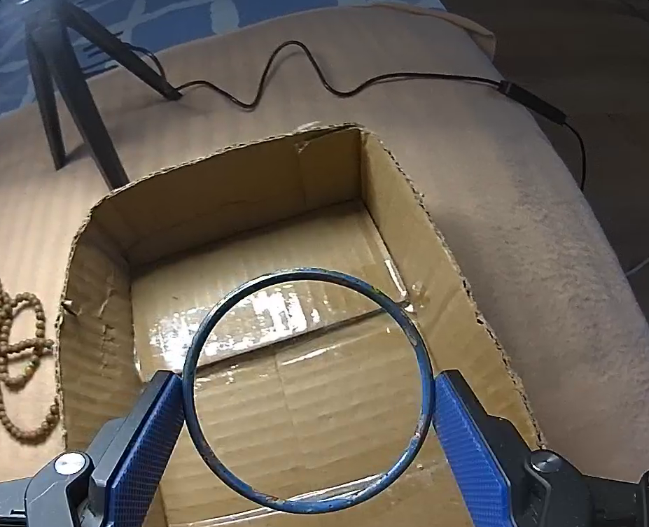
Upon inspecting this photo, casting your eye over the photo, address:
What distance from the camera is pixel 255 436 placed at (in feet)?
0.657

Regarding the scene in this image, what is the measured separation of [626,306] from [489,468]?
0.218m

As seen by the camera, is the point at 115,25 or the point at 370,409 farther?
the point at 115,25

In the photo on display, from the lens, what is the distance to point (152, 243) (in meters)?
0.246

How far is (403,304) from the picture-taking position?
22.7 cm

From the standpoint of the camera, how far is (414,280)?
0.704 ft

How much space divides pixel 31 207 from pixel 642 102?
3.880 feet

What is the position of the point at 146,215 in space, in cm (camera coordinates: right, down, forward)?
(-10.1, -2.7, 22.9)

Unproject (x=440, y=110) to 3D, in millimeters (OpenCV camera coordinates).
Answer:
(92, -120, 316)

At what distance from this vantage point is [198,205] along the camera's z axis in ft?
0.775

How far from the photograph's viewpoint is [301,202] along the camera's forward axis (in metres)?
0.255

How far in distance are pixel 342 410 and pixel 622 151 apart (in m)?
0.844

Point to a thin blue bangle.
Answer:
[310, 273]

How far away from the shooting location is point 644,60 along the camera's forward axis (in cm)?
86.5

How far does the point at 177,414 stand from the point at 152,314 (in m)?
0.148

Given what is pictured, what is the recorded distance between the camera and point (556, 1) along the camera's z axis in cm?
103.4

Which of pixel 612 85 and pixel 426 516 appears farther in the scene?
pixel 612 85

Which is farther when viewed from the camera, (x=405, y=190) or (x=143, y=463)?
(x=405, y=190)

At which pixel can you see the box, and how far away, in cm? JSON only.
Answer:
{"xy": [386, 204], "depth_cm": 22.5}
